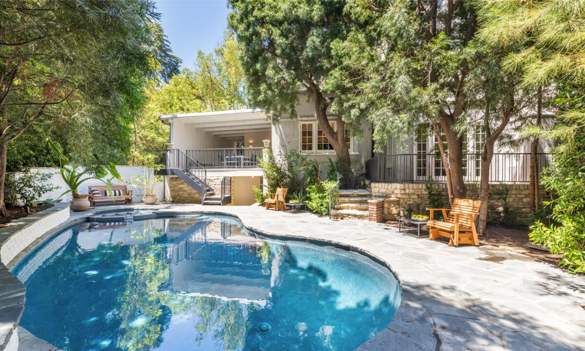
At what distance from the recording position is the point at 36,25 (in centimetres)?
362

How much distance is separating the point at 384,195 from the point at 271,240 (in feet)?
14.1

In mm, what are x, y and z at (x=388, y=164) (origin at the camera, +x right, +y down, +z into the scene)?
(3708, -425, 10359)

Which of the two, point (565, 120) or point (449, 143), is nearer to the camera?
point (565, 120)

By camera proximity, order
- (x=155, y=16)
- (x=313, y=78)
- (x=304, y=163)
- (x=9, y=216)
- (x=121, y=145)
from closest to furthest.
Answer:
(x=155, y=16), (x=121, y=145), (x=9, y=216), (x=313, y=78), (x=304, y=163)

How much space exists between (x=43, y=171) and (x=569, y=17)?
16070 mm

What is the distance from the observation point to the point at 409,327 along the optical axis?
2.79m

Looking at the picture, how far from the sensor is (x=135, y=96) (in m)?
5.88

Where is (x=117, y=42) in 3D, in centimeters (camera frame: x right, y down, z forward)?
(-221, -168, 338)

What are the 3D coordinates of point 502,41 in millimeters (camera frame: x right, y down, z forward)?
(3555, -2270, 4523)

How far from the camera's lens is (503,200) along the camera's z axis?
26.7ft

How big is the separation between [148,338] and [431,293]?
3668mm

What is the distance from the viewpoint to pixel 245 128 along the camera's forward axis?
16.8 meters

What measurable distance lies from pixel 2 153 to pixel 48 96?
2.18 metres

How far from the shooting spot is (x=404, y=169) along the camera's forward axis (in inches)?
396

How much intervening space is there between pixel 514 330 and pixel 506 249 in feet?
11.8

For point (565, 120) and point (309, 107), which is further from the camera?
point (309, 107)

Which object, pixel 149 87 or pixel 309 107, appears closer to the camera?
pixel 149 87

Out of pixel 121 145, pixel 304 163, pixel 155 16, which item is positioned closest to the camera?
pixel 155 16

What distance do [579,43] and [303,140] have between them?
9.61 metres

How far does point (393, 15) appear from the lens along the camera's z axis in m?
6.26

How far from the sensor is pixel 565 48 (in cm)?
379

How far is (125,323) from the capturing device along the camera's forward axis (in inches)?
142
